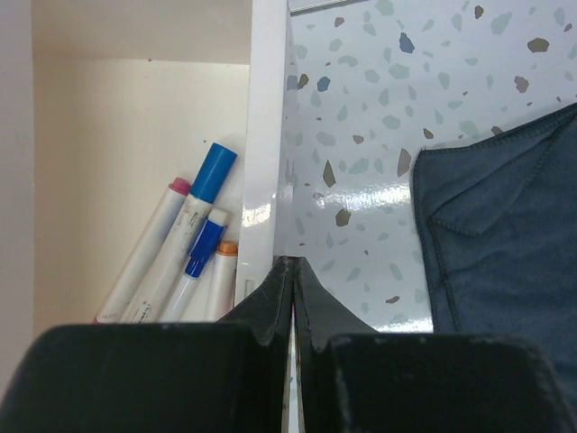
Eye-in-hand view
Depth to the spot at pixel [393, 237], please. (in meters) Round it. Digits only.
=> 0.35
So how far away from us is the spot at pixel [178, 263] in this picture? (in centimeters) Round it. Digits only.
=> 19
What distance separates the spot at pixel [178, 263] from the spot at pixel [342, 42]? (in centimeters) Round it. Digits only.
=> 28
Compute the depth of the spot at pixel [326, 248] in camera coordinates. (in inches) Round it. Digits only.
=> 14
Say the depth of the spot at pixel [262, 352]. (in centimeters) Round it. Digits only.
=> 4
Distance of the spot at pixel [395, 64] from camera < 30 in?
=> Yes.
